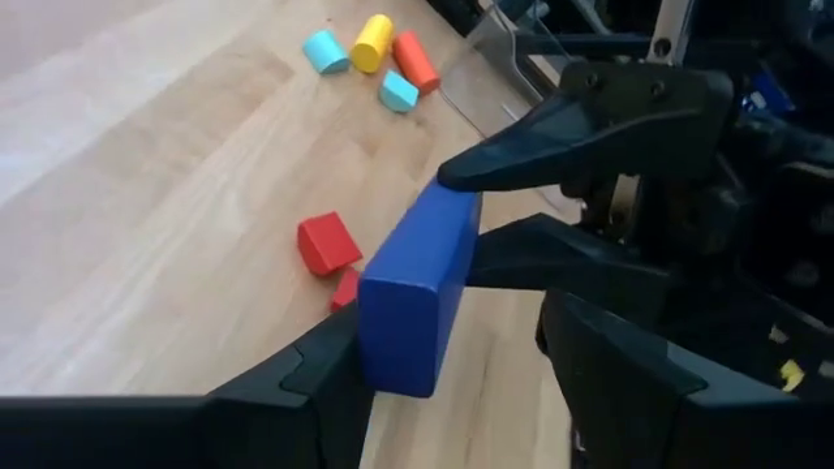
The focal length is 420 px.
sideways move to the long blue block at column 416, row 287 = 1.1 cm left.
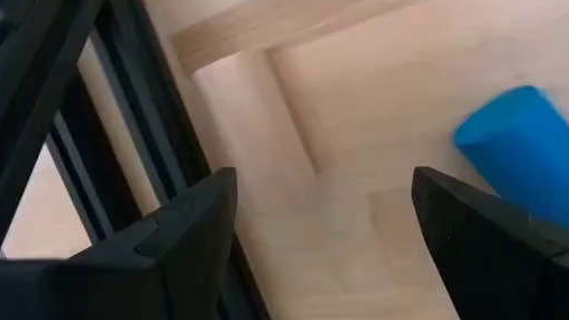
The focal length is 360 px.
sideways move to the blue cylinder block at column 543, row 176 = 7.2 cm right.
